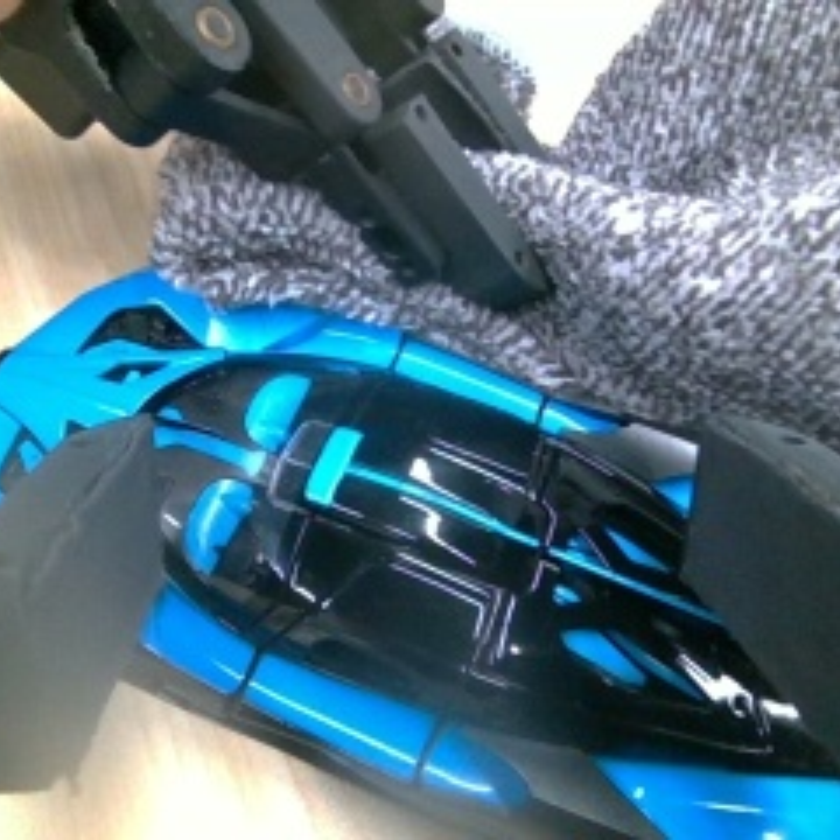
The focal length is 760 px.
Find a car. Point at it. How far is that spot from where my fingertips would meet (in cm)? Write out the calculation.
Where the fingertips would meet: at (415, 463), depth ≈ 11.2 cm
Car: at (432, 617), depth ≈ 8.6 cm
Ahead = object depth - fingertip depth = 8.6 - 11.2 = -2.6 cm
Right of the fingertips ≈ 0.0 cm
Down from the fingertips ≈ 1.6 cm
Total distance = √(ahead² + right² + down²) = √((-2.6)² + 0.0² + 1.6²) = 3.1 cm
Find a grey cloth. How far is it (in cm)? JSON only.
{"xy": [775, 201], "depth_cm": 10.9}
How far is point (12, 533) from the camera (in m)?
0.064
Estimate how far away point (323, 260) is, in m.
0.120
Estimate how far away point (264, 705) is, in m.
0.087
